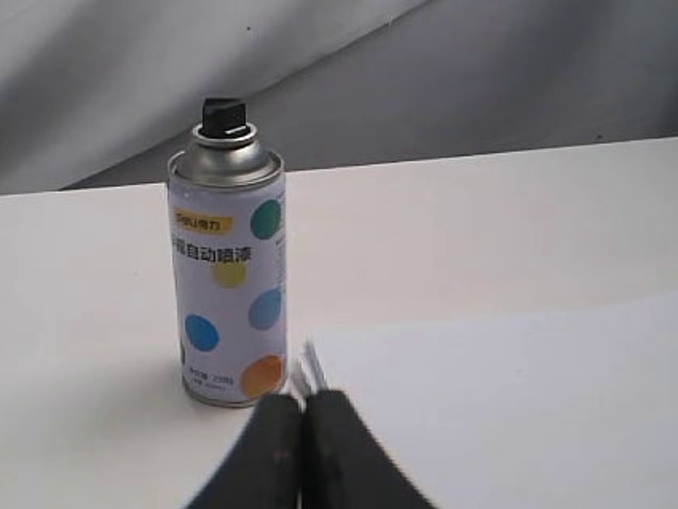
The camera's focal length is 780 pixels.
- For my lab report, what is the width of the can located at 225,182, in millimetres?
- 56 mm
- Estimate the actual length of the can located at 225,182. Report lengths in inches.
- 6.4 in
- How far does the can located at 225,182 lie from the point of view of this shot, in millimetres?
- 365 mm
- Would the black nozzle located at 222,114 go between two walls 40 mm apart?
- Yes
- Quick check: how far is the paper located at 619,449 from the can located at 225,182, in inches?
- 9.2 in
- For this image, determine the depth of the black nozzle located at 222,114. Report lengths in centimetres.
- 36.9 cm
